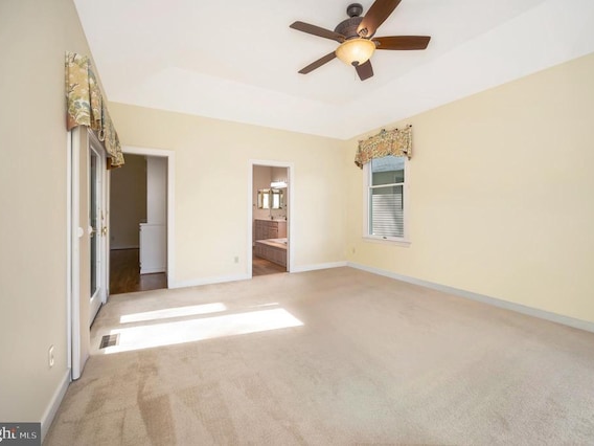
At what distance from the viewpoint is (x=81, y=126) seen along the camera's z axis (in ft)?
6.77

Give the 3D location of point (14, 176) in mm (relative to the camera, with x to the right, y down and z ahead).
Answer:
(-1204, -198, 1216)

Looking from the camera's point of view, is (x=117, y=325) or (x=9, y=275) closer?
(x=9, y=275)

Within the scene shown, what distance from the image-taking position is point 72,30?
2082 mm

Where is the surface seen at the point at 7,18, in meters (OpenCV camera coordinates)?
(-1.18, -0.83, 1.17)

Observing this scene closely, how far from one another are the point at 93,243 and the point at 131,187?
6268 mm

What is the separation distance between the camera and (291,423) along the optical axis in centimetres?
153

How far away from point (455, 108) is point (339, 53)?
2114mm

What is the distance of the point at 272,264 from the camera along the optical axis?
6249 mm

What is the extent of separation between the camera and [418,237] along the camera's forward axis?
4.40 m

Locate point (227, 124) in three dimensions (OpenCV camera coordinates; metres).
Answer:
(-1.15, -1.64, 4.67)

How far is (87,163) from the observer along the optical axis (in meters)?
2.26

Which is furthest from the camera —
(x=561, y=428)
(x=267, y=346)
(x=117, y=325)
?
(x=117, y=325)

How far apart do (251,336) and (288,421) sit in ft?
3.78

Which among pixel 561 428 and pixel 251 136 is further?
pixel 251 136

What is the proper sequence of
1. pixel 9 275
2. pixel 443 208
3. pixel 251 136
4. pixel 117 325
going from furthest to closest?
pixel 251 136
pixel 443 208
pixel 117 325
pixel 9 275

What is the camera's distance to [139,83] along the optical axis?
12.9ft

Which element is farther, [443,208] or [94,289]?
[443,208]

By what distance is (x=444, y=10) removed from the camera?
289cm

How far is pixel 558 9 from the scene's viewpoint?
271 cm

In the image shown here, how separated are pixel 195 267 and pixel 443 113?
4.40 metres

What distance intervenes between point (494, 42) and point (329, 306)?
369 centimetres

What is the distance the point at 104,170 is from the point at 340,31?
314 cm
